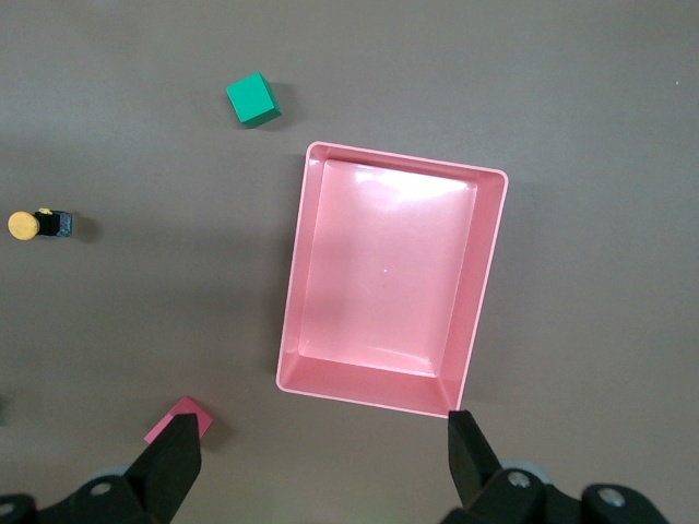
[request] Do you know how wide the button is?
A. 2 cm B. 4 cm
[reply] B
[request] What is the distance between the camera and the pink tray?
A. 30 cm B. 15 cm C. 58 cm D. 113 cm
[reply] C
